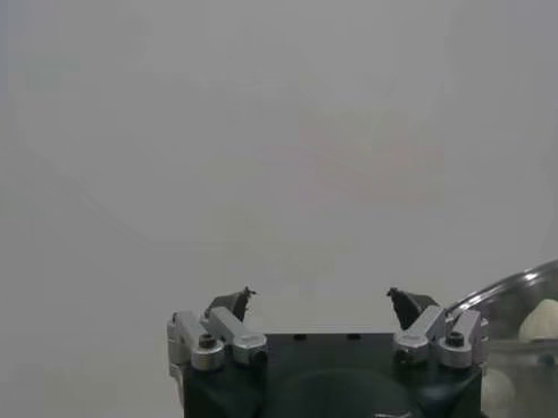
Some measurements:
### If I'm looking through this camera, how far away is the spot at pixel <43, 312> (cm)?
58.1 centimeters

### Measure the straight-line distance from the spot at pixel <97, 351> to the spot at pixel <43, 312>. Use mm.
98 millimeters

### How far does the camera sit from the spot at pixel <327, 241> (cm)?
61.7 centimeters

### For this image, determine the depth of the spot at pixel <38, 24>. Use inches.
23.5 inches

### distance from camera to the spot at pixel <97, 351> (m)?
0.584 meters

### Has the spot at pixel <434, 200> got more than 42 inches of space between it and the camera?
no

